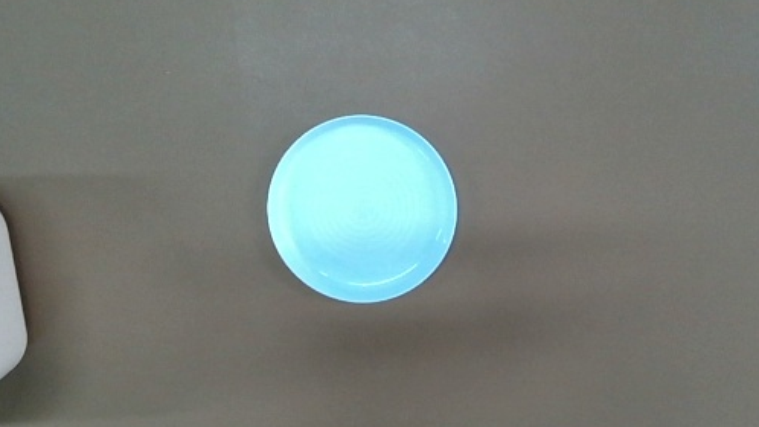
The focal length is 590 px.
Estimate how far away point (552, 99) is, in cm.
57.7
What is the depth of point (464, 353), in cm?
63.0
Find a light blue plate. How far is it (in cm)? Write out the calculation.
Location: (361, 208)
Edges: (295, 276), (429, 142)
Span in the image = sqrt((429 - 295)**2 + (276 - 142)**2) = 190 px
Actual span ~ 18.6 cm
Depth = focal length * actual span / span in the image = 590 * 18.6 / 190 = 57.8 cm
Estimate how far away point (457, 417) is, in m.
0.645
